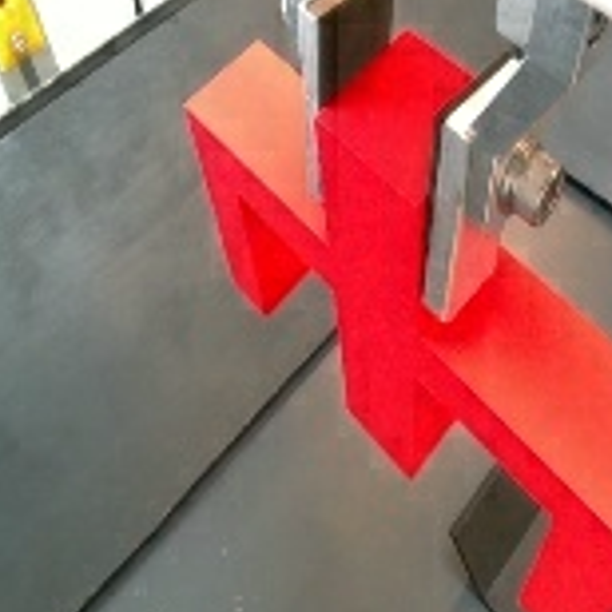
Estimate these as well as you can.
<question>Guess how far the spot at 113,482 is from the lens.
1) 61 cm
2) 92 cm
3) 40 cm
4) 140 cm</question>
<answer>3) 40 cm</answer>
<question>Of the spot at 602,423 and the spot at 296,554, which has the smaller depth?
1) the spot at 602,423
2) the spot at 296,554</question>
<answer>1) the spot at 602,423</answer>
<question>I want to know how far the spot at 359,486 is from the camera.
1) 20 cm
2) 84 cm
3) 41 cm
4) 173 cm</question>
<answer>3) 41 cm</answer>
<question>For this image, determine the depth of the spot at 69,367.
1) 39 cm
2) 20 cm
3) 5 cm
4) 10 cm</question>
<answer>1) 39 cm</answer>
